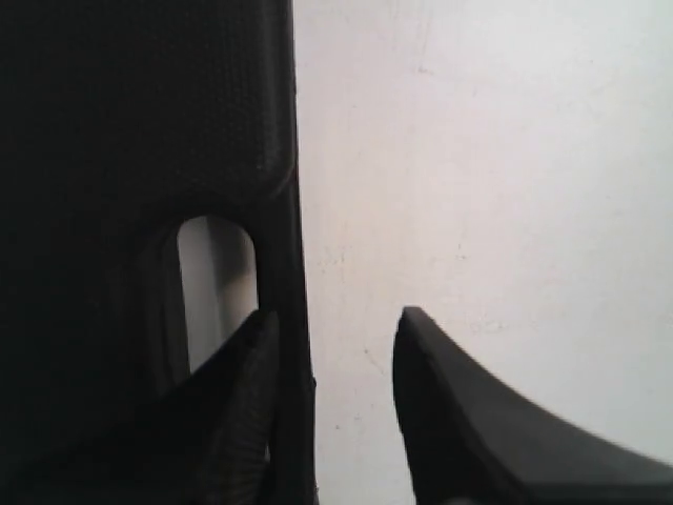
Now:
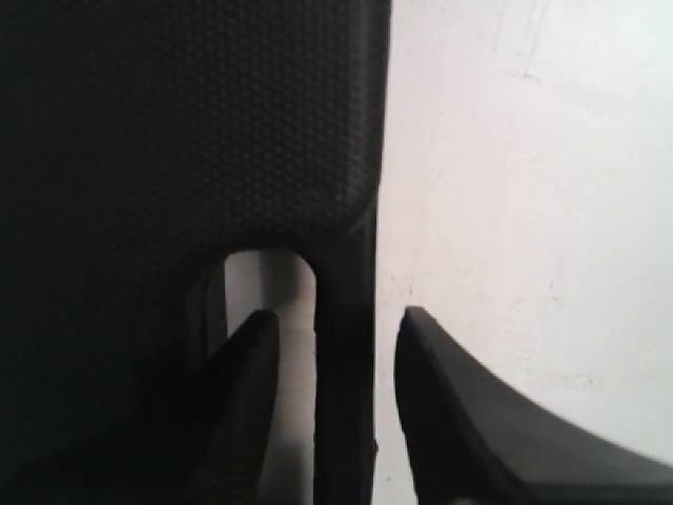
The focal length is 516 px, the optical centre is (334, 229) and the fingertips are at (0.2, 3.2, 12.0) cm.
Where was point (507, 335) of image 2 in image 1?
[426, 291]
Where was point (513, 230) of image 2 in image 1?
[422, 201]
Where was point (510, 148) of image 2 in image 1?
[413, 132]
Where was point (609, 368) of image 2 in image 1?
[514, 314]
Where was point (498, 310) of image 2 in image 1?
[417, 271]
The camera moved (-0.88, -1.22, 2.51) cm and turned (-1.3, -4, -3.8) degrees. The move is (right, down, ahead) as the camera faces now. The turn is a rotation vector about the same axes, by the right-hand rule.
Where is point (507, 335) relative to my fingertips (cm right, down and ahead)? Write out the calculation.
Match in image 1: (426, 291)
Lens distortion: small
With the camera's turn undone = (426, 291) rotated by (1.3, 4, 3.8) degrees = (459, 287)
Parallax in x = 459 - 507 = -48 px
Pixels from centre = 459 - 334 = 125 px
Depth = (focal length × move right - pixels from centre × move ahead) / parallax = (516 × (-0.88) - 125 × 2.51) / (-48) = (-454.08 - 313.75) / (-48) = -767.83 / (-48) = 16.0 cm
Right of the camera = (x - centre x) × depth / focal length = (507 - 334) × 16.0 / 516 = 5.4 cm
Down from the camera = (y - centre y) × depth / focal length = (335 - 229) × 16.0 / 516 = 3.3 cm
From the fingertips = (right, down, depth) - fingertips = (5.4, 3.3, 16.0) - (0.2, 3.2, 12.0) = (5.2, 0.1, 4.0) cm
Would the fingertips close on that exact spot? no
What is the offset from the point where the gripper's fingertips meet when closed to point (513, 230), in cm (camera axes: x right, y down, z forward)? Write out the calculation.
Match in image 1: (422, 201)
Lens distortion: small
With the camera's turn undone = (422, 201) rotated by (1.3, 4, 3.8) degrees = (462, 196)
Parallax in x = 462 - 513 = -51 px
Pixels from centre = 462 - 334 = 128 px
Depth = (focal length × move right - pixels from centre × move ahead) / parallax = (516 × (-0.88) - 128 × 2.51) / (-51) = (-454.08 - 321.28) / (-51) = -775.36 / (-51) = 15.2 cm
Right of the camera = (x - centre x) × depth / focal length = (513 - 334) × 15.2 / 516 = 5.3 cm
Down from the camera = (y - centre y) × depth / focal length = (230 - 229) × 15.2 / 516 = 0.0 cm
From the fingertips = (right, down, depth) - fingertips = (5.3, 0.0, 15.2) - (0.2, 3.2, 12.0) = (5.1, -3.2, 3.2) cm
Would the fingertips close on that exact spot? no
